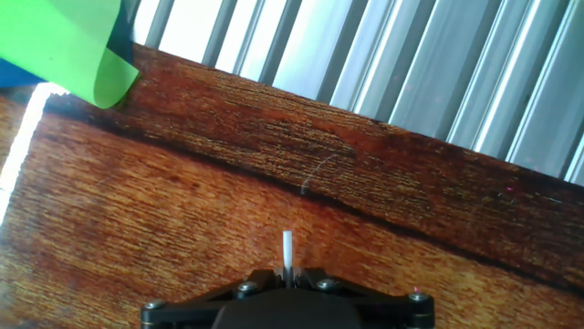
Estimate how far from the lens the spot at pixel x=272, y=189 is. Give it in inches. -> Around 10.8 inches.
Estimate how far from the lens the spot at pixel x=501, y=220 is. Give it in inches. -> Around 10.4 inches.
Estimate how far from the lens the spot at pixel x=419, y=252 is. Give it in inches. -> Around 10.6 inches.
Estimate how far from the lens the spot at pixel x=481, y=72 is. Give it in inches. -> Around 10.3 inches.
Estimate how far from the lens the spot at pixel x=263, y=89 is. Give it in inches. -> Around 10.7 inches.
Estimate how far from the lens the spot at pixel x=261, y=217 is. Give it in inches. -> Around 10.9 inches.
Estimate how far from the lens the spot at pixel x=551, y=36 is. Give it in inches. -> Close to 10.1 inches.
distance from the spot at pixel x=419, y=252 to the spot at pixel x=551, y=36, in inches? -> ~6.3 inches
